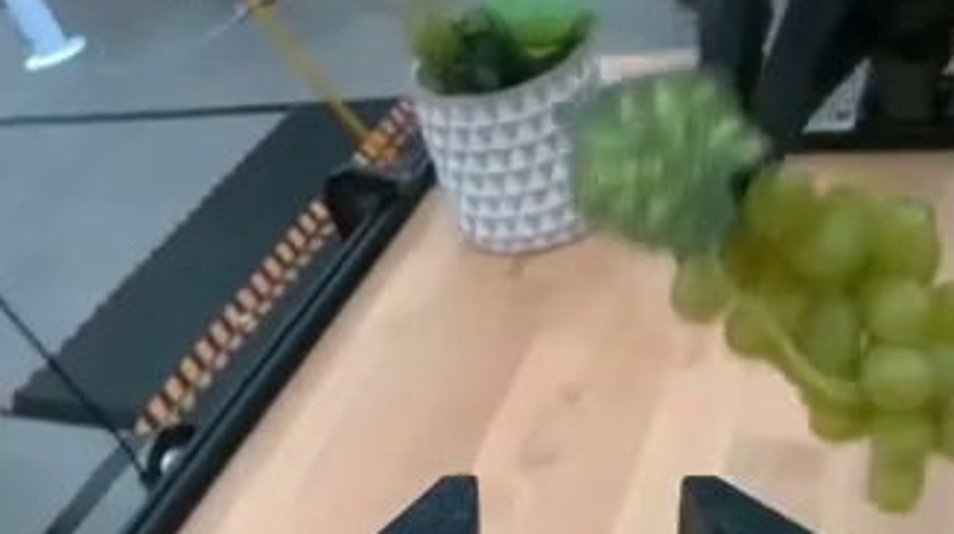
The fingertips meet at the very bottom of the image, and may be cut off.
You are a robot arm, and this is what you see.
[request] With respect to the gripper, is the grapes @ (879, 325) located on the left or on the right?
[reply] With the gripper as reference, the grapes @ (879, 325) sits to the right.
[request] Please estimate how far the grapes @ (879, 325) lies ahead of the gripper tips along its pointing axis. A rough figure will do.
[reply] Looking down the gripper's axis, the fingertips are behind the grapes @ (879, 325) by 14 cm.
